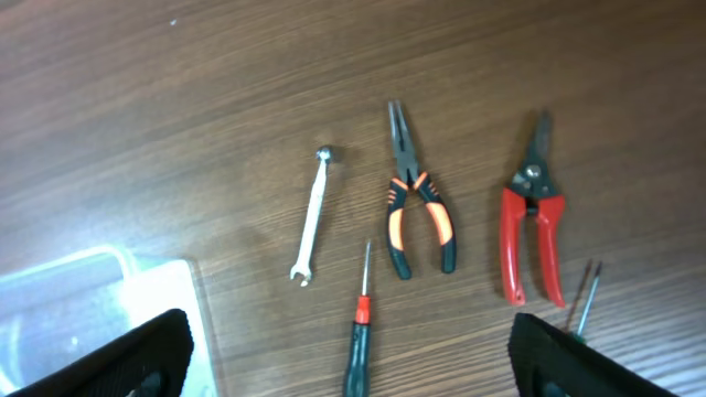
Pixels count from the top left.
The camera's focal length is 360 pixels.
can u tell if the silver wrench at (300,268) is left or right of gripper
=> left
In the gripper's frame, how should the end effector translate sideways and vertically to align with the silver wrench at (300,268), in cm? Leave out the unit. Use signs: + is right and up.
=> -4.7, -12.5
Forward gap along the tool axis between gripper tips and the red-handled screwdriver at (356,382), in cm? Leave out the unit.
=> 13.7
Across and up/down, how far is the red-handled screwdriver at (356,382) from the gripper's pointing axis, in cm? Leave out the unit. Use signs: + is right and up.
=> 0.5, -19.6
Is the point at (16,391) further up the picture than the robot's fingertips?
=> no
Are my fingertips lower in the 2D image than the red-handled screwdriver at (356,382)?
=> no
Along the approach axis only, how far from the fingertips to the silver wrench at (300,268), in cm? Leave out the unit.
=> 20.1
